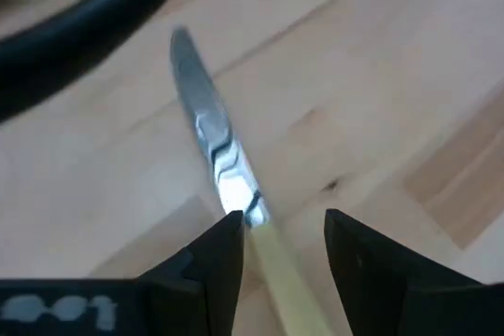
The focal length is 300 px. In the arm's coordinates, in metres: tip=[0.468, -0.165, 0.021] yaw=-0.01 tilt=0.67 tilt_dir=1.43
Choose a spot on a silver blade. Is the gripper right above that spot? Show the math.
Silver blade: pixel (203, 121)
Going straight down, the gripper lands at: (277, 231)
Gap right in the image ≈ -0.035 m
Gap up in the image ≈ 0.051 m
Image right, in the arm's axes = (cos(yaw), sin(yaw)) = (cos(-0.01), sin(-0.01)) = (1.000, -0.010)
Image up, in the arm's axes = (-sin(yaw), cos(yaw)) = (0.010, 1.000)
Move = gap right × image right + gap up × image up = -0.035 × (1.000, -0.010) + 0.051 × (0.010, 1.000) = (-0.034, 0.051) m
Target = tip + move = (0.468, -0.165) + (-0.034, 0.051) = (0.434, -0.114) m
Distance to move = √((-0.034)² + 0.051²) = 0.061 m
Lined up (within 0.02 m)? 0.061 ≥ 0.02, so no
